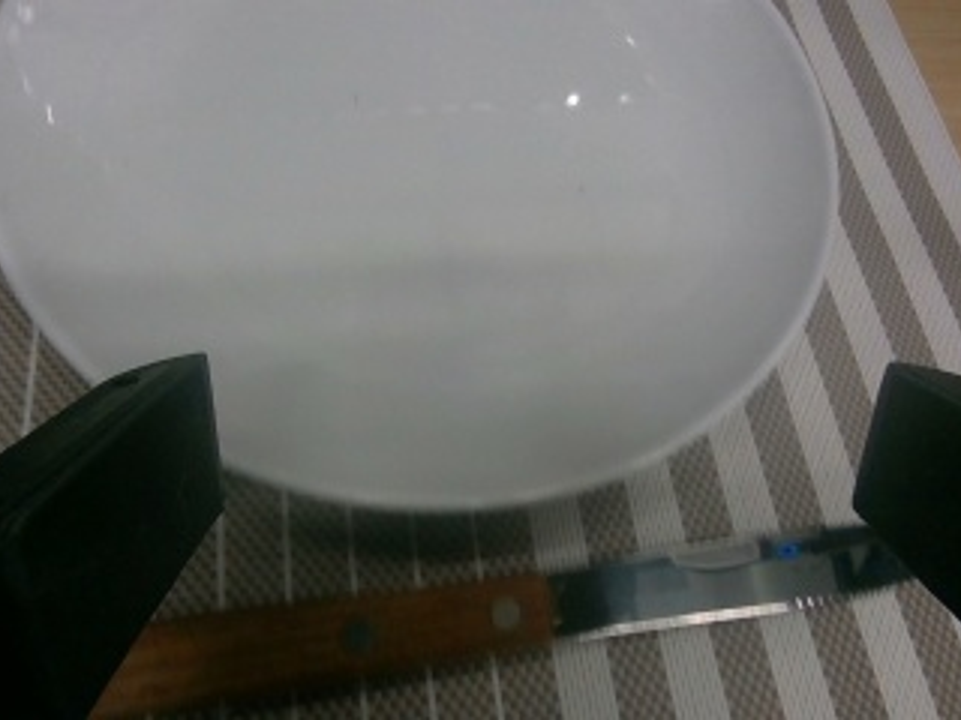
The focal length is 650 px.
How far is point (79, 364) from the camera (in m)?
0.12
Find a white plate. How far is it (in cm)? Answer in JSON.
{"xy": [466, 208], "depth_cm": 16.4}
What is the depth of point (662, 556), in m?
0.14
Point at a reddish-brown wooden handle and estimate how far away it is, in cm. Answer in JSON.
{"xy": [262, 652], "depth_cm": 11.4}
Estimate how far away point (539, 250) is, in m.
0.16
